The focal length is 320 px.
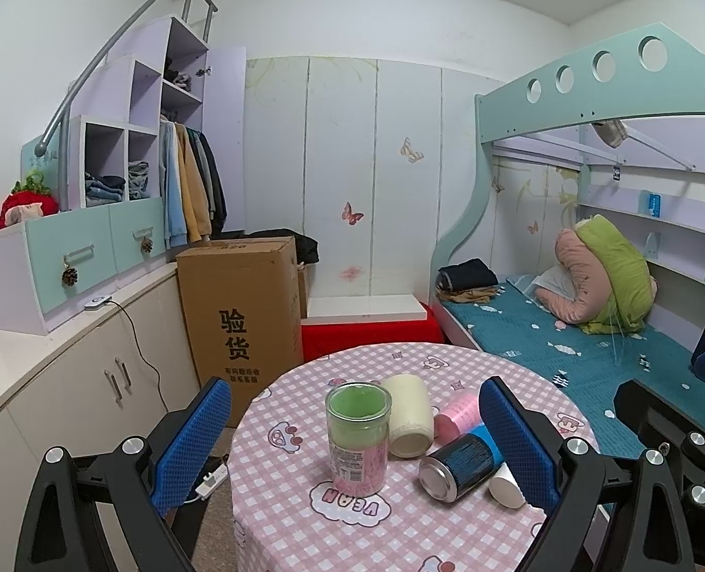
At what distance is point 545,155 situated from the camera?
1713 millimetres

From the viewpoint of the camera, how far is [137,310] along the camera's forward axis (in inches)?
33.10

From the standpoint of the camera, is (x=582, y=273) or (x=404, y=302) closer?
(x=582, y=273)

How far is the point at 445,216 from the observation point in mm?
1840

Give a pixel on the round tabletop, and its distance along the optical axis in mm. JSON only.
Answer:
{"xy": [406, 551], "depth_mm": 239}

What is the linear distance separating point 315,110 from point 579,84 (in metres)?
1.35

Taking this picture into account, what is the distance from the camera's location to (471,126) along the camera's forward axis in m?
1.68

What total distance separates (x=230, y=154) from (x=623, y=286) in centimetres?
216.5

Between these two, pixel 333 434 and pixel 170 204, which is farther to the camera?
pixel 170 204

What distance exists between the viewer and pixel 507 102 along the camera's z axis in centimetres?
128.3

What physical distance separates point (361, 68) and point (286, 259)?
49.10 inches

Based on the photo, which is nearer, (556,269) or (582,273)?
(582,273)

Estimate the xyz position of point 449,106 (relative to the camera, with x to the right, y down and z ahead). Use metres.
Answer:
(0.577, -1.083, 1.634)

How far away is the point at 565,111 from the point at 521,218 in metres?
1.05

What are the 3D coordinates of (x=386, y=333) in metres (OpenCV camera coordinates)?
(0.175, 0.240, 1.607)

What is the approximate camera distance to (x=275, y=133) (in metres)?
1.61

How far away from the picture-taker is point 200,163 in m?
1.35

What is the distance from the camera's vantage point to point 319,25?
1.42m
